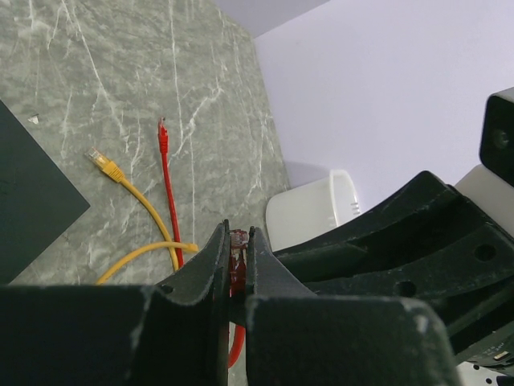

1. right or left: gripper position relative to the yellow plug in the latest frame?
right
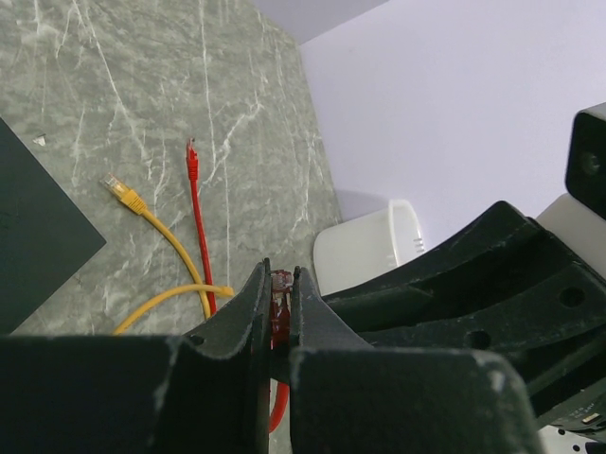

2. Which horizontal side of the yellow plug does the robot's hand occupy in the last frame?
right
